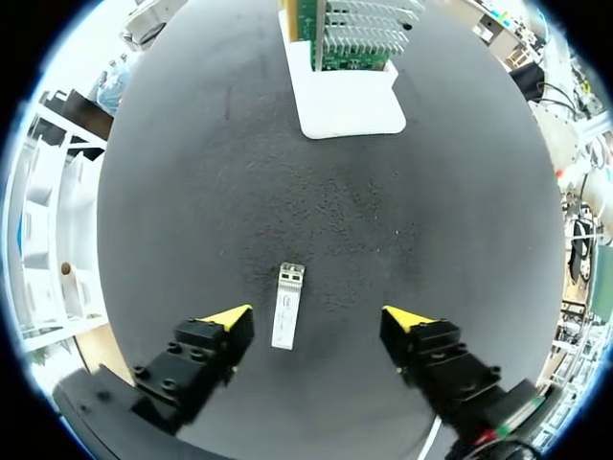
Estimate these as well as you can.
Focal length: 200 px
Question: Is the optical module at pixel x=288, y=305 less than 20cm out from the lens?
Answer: Yes

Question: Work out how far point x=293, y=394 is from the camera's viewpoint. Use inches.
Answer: 4.7

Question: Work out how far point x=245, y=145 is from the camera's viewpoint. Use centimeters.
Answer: 13.0

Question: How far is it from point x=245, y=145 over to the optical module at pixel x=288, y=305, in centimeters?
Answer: 11.4

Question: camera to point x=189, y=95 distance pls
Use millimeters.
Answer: 131

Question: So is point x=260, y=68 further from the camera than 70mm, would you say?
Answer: Yes

